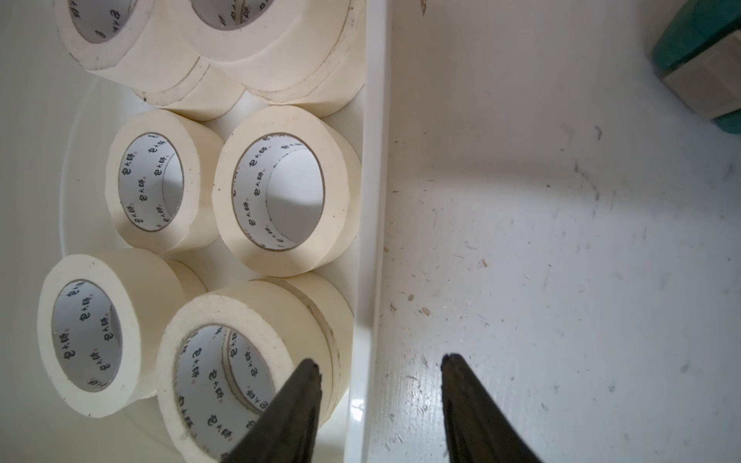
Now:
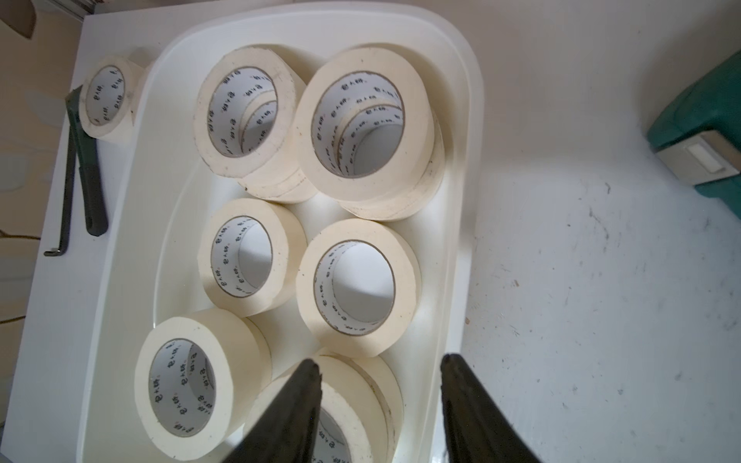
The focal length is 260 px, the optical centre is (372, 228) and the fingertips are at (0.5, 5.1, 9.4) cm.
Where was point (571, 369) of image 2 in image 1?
[552, 364]
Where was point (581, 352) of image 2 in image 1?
[563, 343]
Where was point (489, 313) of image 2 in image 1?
[453, 302]
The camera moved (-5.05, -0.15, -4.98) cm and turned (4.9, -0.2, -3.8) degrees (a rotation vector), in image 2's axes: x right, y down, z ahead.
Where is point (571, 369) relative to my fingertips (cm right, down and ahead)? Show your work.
Match in image 1: (552, 364)
Lens distortion: small
Corrected for the turn = (552, 364) rotated by (-4.9, 0.2, 3.8) degrees = (552, 407)
Shift in y = 407 − 369 = 38 px
Pixels from centre = 407 − 228 = 179 px
Depth = (focal length × move down − pixels from centre × move ahead) / shift = (260 × (-0.15) − 179 × (-4.98)) / 38 = (-39 − (-891.42)) / 38 = 852.42 / 38 = 22.4 cm
Right of the camera ≈ 17.2 cm
Down from the camera ≈ 11.3 cm
From the fingertips = (right, down, depth) − fingertips = (17.2, 11.3, 22.4) − (0.5, 5.1, 9.4) = (16.7, 6.2, 13.0) cm
Between the fingers? no
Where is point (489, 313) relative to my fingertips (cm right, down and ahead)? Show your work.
Match in image 1: (453, 302)
Lens distortion: small
Corrected for the turn = (453, 302) rotated by (-4.9, 0.2, 3.8) degrees = (450, 332)
Shift in x = 450 − 489 = -39 px
Pixels from centre = 450 − 372 = 78 px
Depth = (focal length × move right − pixels from centre × move ahead) / shift = (260 × (-5.05) − 78 × (-4.98)) / (-39) = (-1313 − (-388.44)) / (-39) = -924.56 / (-39) = 23.7 cm
Right of the camera ≈ 10.6 cm
Down from the camera ≈ 7.2 cm
From the fingertips = (right, down, depth) − fingertips = (10.6, 7.2, 23.7) − (0.5, 5.1, 9.4) = (10.1, 2.1, 14.3) cm
Between the fingers? no
